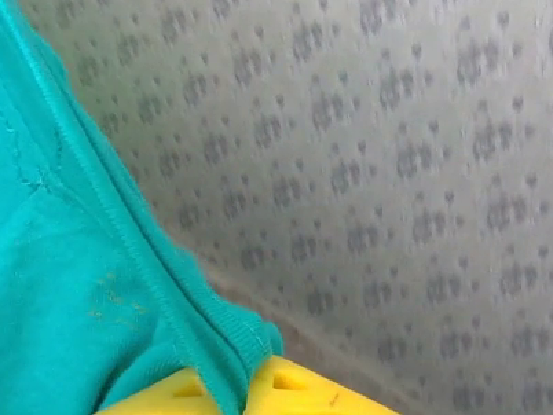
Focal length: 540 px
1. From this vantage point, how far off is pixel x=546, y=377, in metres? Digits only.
0.694
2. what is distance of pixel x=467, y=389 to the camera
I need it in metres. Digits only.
0.749
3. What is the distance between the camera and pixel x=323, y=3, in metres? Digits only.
0.599
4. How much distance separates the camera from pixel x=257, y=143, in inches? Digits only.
28.0
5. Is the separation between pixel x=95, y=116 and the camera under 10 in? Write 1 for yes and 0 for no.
0
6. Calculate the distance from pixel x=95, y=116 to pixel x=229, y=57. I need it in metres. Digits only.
0.260
